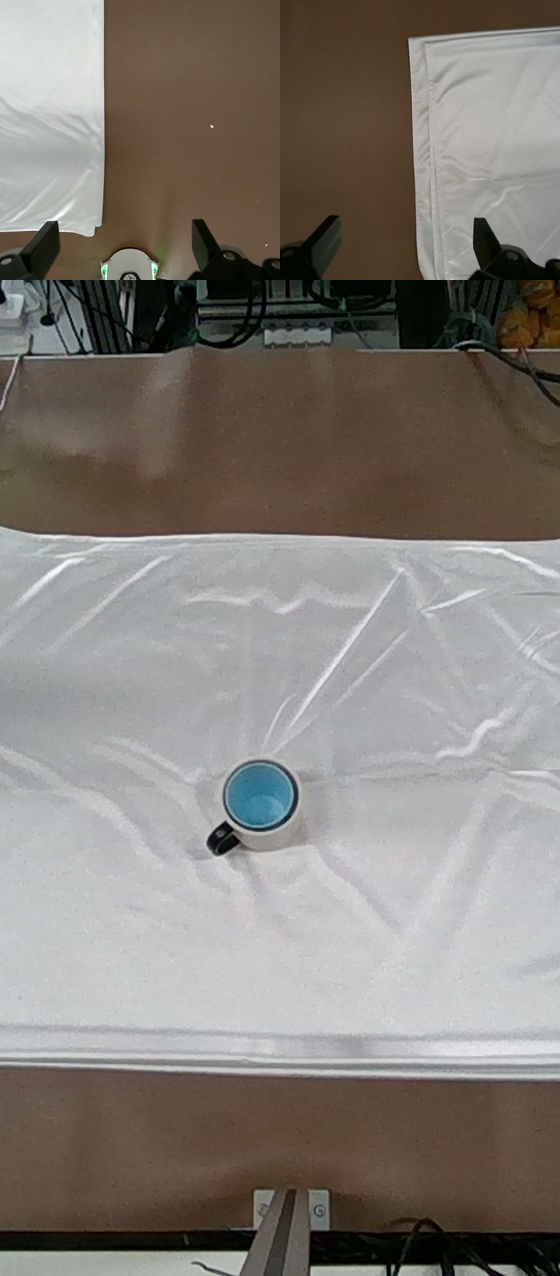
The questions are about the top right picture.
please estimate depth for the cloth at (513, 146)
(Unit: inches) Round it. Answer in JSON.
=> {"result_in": 22}
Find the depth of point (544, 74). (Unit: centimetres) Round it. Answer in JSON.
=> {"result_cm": 55}
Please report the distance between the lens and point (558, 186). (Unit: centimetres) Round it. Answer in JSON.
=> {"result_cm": 55}
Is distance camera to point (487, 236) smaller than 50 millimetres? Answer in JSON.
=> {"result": false}
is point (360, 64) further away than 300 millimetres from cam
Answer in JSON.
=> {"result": true}
